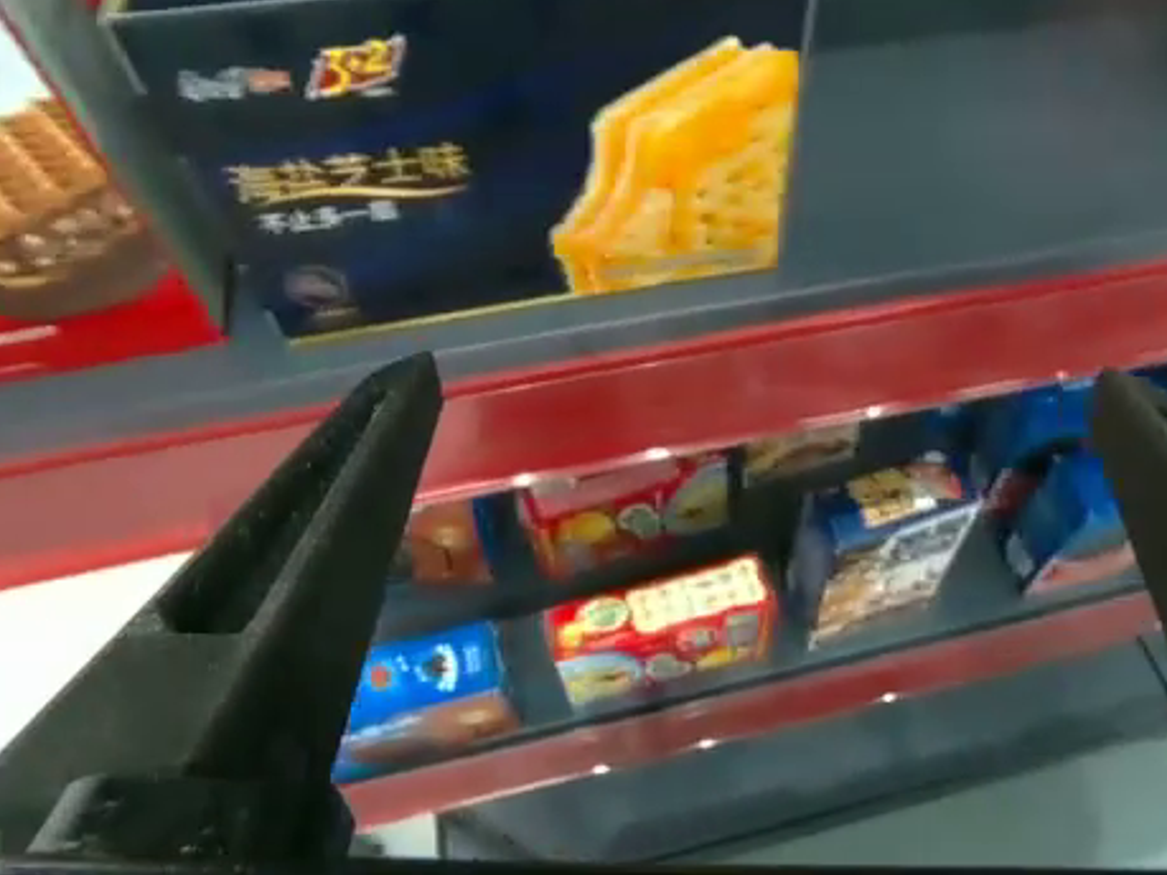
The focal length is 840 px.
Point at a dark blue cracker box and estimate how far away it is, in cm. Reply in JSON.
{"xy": [886, 525], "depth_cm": 42.4}
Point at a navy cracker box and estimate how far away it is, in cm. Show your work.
Position in the image: (484, 138)
Endpoints: (179, 152), (789, 152)
Size in the image = 789 − 179 = 610 px
Actual size ≈ 12.7 cm
Depth = focal length × actual size ÷ size in the image = 840 × 12.7 ÷ 610 = 17.5 cm
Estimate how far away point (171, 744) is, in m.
0.069
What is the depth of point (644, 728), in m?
0.506
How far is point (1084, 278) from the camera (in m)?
0.233
